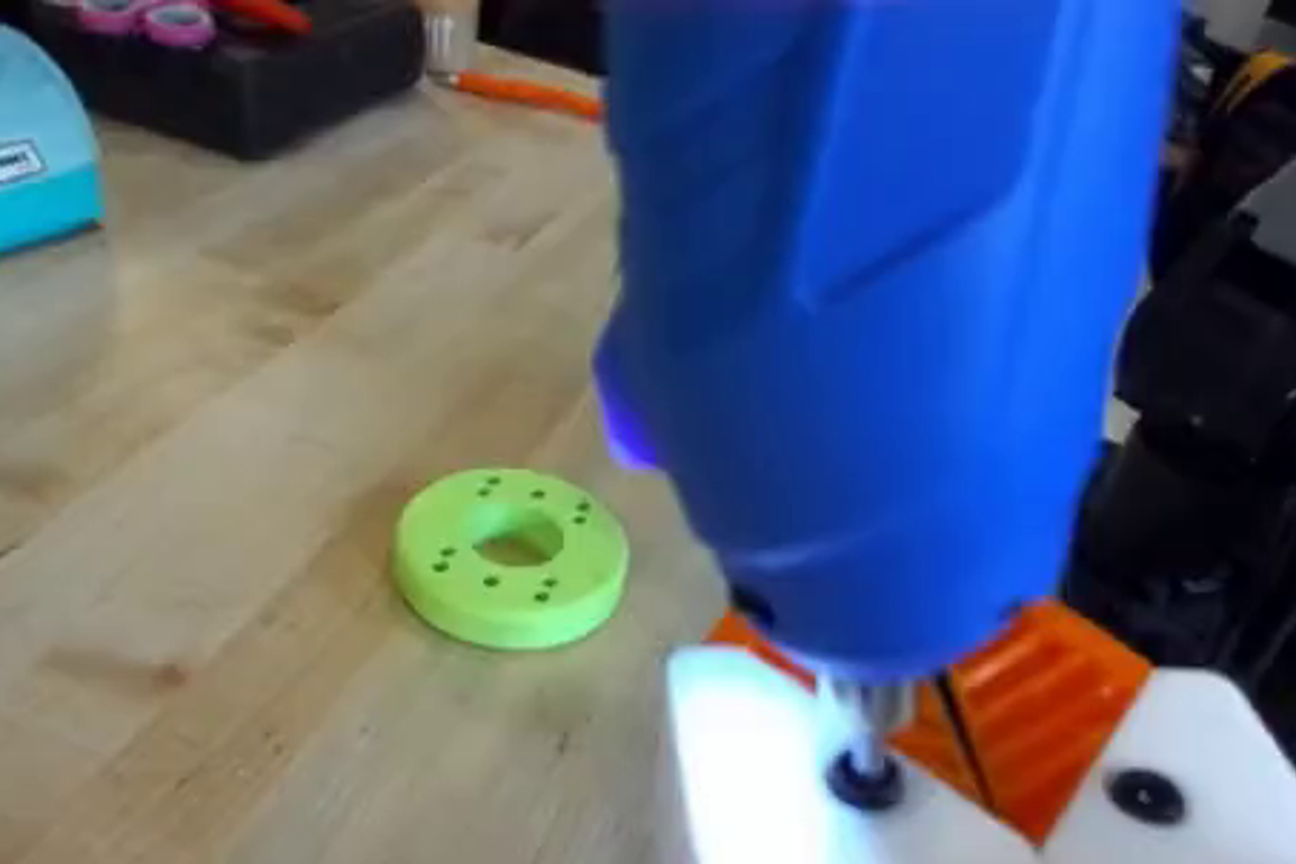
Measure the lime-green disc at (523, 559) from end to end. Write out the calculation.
True size ≈ 8.4 cm
Edges: (396, 559), (627, 559)
Size in the image = 627 − 396 = 231 px
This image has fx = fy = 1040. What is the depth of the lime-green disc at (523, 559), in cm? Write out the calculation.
Distance from the camera = focal length × true size ÷ size in the image = 1040 × 8.4 ÷ 231 = 37.8 cm
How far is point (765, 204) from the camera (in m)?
0.069
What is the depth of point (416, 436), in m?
0.459
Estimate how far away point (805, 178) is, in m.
0.067
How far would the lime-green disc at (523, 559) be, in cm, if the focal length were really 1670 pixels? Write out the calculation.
Distance from the camera = focal length × true size ÷ size in the image = 1670 × 8.4 ÷ 231 = 60.7 cm
